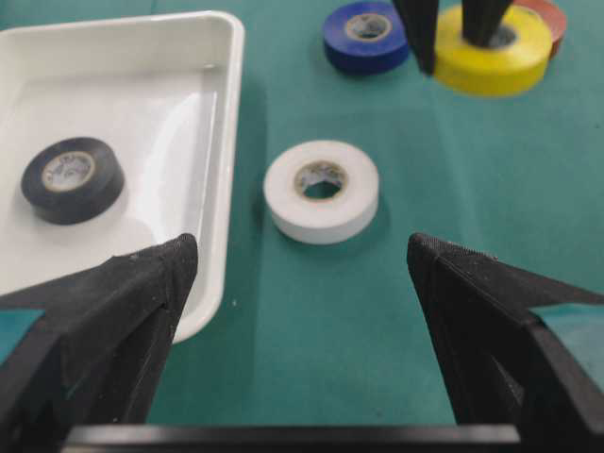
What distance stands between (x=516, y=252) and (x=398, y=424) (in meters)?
0.13

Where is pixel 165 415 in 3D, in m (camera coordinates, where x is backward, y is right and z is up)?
(-0.332, -0.070, -0.107)

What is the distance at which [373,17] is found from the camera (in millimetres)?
501

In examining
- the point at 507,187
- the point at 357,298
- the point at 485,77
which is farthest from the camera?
the point at 507,187

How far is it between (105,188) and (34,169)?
2.21 inches

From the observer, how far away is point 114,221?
41.7 cm

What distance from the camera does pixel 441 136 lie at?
43.8 centimetres

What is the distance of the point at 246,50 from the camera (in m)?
0.52

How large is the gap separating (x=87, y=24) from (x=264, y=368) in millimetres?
323

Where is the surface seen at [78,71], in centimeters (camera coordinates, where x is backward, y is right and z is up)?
(-51.1, -18.3, 12.8)

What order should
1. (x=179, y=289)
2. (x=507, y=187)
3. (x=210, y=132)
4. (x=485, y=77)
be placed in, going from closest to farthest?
(x=179, y=289), (x=485, y=77), (x=507, y=187), (x=210, y=132)

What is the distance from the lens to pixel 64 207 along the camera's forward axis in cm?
40.2

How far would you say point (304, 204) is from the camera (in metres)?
0.39

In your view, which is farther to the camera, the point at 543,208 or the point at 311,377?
the point at 543,208

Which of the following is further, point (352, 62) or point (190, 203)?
point (352, 62)

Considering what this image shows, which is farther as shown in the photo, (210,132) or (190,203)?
(210,132)

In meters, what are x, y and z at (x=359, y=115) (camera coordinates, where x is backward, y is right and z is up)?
(-0.458, 0.050, 0.081)

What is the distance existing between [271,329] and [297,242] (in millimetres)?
64

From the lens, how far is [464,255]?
13.7 cm

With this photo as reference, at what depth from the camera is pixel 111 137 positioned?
468 millimetres

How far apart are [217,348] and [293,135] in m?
0.18

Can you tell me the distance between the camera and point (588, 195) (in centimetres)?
39.4

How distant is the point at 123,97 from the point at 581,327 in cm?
45.7
